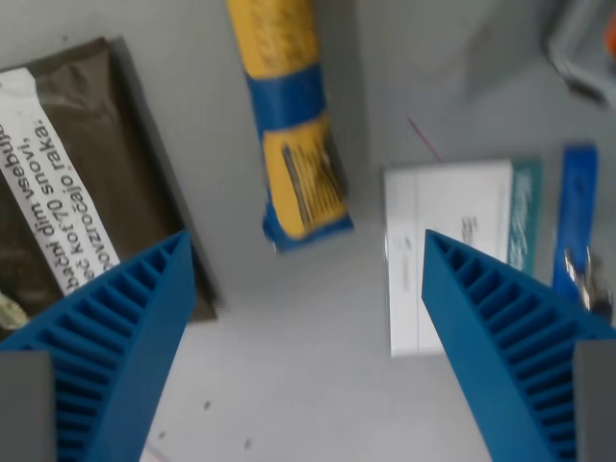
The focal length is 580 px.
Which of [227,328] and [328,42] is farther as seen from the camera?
[227,328]

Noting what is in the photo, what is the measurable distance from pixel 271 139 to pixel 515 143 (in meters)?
0.114

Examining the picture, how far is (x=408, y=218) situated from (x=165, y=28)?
0.141 meters

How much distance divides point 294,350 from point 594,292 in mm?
159

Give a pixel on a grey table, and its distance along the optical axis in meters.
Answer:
(318, 385), 0.330 meters

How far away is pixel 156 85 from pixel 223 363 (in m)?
0.154

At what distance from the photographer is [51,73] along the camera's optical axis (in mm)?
257

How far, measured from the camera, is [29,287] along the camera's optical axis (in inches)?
11.70

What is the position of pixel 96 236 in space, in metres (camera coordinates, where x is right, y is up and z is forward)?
(-0.106, 0.000, 0.289)

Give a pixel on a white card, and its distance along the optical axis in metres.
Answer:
[446,200], 0.282 metres

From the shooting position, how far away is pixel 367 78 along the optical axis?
0.260 metres

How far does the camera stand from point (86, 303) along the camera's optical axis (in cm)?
11.2

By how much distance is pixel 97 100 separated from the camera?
258mm

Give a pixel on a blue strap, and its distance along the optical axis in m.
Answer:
(575, 212), 0.281 m

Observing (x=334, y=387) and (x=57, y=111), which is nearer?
(x=57, y=111)

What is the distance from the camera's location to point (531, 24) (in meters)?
0.248

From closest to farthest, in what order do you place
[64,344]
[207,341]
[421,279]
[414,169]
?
1. [64,344]
2. [414,169]
3. [421,279]
4. [207,341]

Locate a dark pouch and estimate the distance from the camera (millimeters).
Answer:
(86,183), 278 millimeters

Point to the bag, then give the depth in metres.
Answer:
[294,145], 0.239 metres

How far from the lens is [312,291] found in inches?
12.03

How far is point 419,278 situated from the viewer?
300 mm

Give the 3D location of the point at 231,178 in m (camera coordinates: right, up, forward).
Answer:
(-0.039, 0.028, 0.281)
